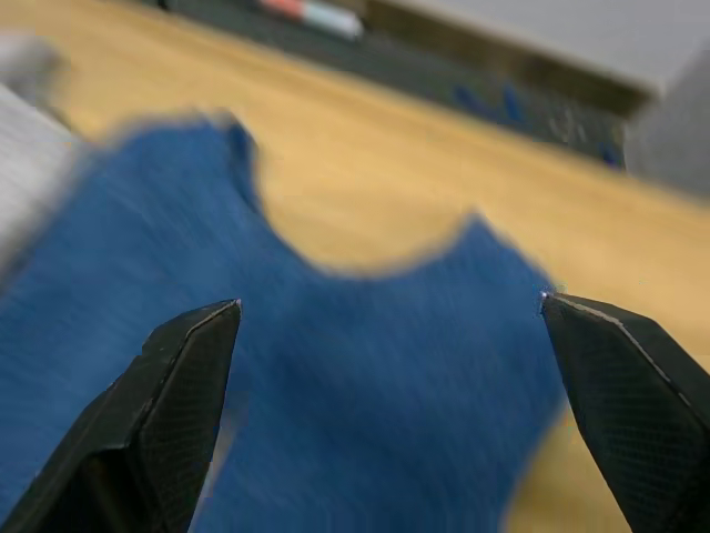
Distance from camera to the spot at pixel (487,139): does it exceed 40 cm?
No
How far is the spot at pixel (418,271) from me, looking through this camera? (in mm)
Approx. 156 mm
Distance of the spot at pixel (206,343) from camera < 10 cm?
Yes
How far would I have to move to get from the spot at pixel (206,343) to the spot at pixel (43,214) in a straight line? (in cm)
Approx. 11.8 cm
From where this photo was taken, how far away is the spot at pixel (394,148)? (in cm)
Approx. 17.7 cm
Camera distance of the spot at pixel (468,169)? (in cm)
Approx. 17.6 cm
